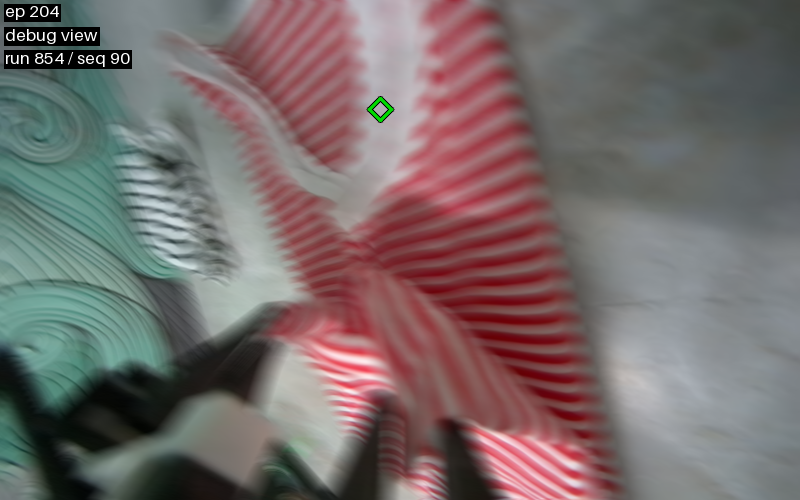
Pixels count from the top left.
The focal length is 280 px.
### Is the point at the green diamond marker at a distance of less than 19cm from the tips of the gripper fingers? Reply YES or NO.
YES

